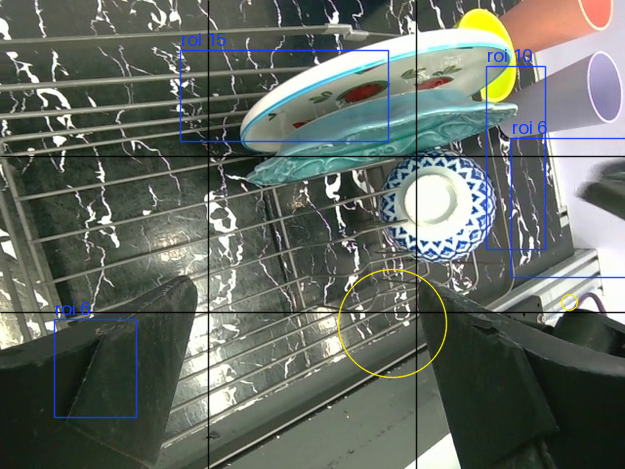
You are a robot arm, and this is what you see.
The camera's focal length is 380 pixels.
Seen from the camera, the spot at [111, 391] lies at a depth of 84 millimeters.
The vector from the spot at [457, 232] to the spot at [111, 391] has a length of 317 millimeters.
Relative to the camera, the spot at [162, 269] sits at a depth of 324 millimeters.
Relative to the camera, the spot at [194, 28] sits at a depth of 343 millimeters.
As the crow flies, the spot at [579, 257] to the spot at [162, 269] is 701 millimeters.
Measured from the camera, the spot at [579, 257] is 676 millimeters away.
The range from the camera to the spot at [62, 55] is 292 millimeters.
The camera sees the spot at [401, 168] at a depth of 370 millimeters.
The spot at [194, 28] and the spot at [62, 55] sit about 111 millimeters from each other.
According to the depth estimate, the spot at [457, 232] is 345 millimeters from the camera.
